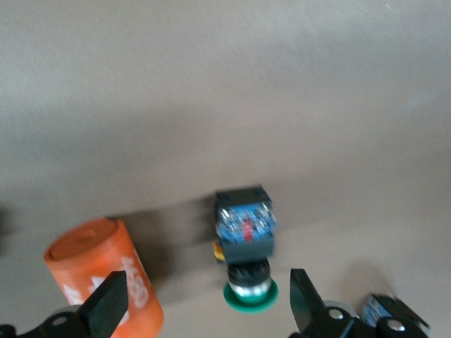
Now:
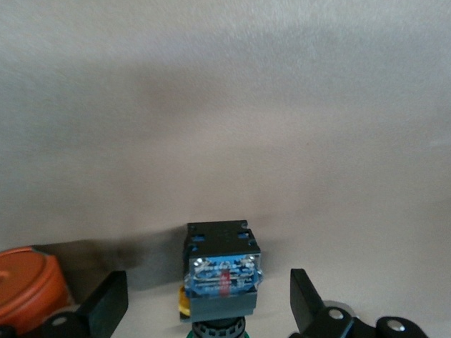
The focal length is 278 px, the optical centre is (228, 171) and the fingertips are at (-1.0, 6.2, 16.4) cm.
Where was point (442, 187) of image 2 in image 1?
[428, 143]
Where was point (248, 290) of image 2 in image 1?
[267, 235]
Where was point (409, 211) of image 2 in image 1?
[402, 168]
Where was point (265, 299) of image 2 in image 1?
[284, 249]
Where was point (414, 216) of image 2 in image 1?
[408, 171]
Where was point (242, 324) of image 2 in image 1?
[266, 266]
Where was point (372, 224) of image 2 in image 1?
[370, 181]
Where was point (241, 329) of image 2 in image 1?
[267, 271]
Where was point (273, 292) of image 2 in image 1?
[289, 244]
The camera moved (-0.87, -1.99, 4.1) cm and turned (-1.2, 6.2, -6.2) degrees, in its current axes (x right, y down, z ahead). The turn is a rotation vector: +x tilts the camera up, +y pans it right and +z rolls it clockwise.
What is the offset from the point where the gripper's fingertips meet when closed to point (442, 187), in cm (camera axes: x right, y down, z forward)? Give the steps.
Match in image 1: (428, 143)
Lens distortion: small
Corrected for the turn = (428, 143) rotated by (1.2, -6.2, 6.2) degrees = (388, 158)
Shift in x = 388 − 442 = -54 px
Pixels from centre = 388 − 228 = 160 px
Depth = (focal length × move right − pixels from centre × move ahead) / shift = (278 × (-0.87) − 160 × 4.1) / (-54) = (-241.86 − 656) / (-54) = -897.86 / (-54) = 16.6 cm
Right of the camera = (x − centre x) × depth / focal length = (442 − 228) × 16.6 / 278 = 12.8 cm
Down from the camera = (y − centre y) × depth / focal length = (187 − 171) × 16.6 / 278 = 1.0 cm
From the fingertips = (right, down, depth) − fingertips = (12.8, 1.0, 16.6) − (-1.0, 6.2, 16.4) = (13.8, -5.2, 0.2) cm
Would closing now pinch that exact spot? no
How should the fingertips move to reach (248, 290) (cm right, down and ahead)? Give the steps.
Match in image 1: (267, 235)
Lens distortion: small
Corrected for the turn = (267, 235) rotated by (1.2, -6.2, 6.2) degrees = (230, 231)
Shift in y = 231 − 290 = -59 px
Pixels from centre = 231 − 171 = 60 px
Depth = (focal length × move down − pixels from centre × move ahead) / shift = (278 × (-1.99) − 60 × 4.1) / (-59) = (-553.22 − 246) / (-59) = -799.22 / (-59) = 13.5 cm
Right of the camera = (x − centre x) × depth / focal length = (248 − 228) × 13.5 / 278 = 1.0 cm
Down from the camera = (y − centre y) × depth / focal length = (290 − 171) × 13.5 / 278 = 5.8 cm
From the fingertips = (right, down, depth) − fingertips = (1.0, 5.8, 13.5) − (-1.0, 6.2, 16.4) = (2.0, -0.4, -2.9) cm
Would closing now pinch that exact spot? maybe
